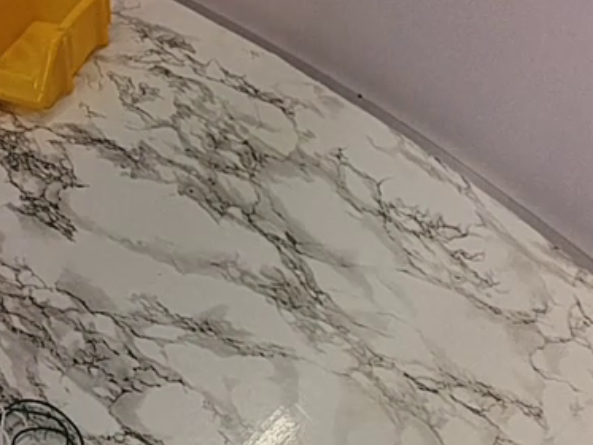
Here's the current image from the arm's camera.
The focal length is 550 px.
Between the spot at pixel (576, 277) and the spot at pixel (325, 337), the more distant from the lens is the spot at pixel (576, 277).
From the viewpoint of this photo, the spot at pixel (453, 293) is 45.1 centimetres away.
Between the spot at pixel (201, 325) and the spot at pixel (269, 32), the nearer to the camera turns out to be the spot at pixel (201, 325).
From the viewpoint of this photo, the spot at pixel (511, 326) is 44.1 centimetres away.
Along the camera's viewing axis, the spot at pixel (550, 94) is 46.5 centimetres out.
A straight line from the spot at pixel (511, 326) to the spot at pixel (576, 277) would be 10.9 centimetres long.
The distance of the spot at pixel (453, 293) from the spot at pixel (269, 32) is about 38.3 centimetres.
